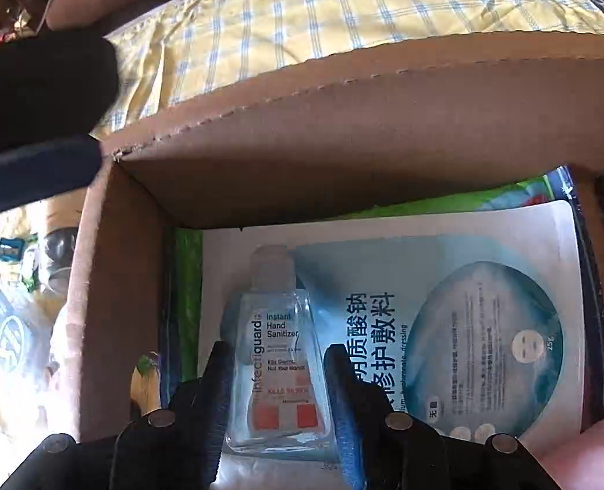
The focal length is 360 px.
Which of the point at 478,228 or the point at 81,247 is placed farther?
the point at 478,228

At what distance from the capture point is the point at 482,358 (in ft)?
0.397

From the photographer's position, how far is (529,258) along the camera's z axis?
0.410 ft

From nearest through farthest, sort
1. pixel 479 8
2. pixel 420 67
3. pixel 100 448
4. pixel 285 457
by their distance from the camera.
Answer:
pixel 100 448 → pixel 420 67 → pixel 285 457 → pixel 479 8

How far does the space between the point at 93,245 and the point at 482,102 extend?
14.4 centimetres

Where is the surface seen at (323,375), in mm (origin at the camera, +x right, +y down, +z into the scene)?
(7, 42, 109)

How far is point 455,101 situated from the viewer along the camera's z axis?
108mm

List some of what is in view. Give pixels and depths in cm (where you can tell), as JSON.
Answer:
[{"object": "clear hand sanitizer bottle", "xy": [273, 367]}, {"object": "flat face mask packet", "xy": [462, 315], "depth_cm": 12.8}]

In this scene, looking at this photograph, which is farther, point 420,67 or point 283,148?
point 283,148

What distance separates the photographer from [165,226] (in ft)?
0.506

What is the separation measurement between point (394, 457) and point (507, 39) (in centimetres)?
12.7

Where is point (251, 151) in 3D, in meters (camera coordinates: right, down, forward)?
(-0.018, -0.034, 0.127)

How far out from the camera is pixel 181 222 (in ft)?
0.536

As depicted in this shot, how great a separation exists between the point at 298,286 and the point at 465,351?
0.238 ft

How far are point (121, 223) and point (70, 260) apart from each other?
0.098 meters

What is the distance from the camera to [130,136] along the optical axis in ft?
0.399

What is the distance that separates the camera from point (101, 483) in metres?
0.058

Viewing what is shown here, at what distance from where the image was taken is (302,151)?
5.05 inches
